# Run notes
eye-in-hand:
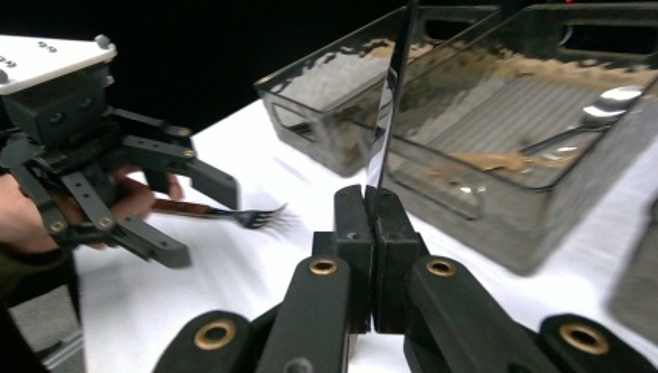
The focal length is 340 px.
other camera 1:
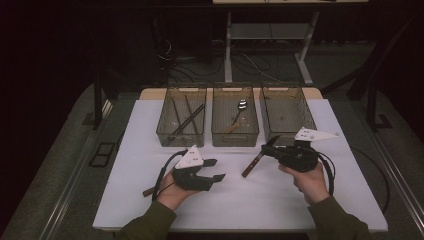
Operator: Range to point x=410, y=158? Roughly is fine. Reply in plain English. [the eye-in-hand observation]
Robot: 0.23m or so.
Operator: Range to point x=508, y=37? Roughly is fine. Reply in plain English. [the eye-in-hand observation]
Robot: Close to 0.36m.
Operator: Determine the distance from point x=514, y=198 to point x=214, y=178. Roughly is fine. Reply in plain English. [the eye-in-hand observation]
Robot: 0.18m or so.
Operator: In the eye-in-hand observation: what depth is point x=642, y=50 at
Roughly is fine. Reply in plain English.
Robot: It's roughly 0.31m from the lens.
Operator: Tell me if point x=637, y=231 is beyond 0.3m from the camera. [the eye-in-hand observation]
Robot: no
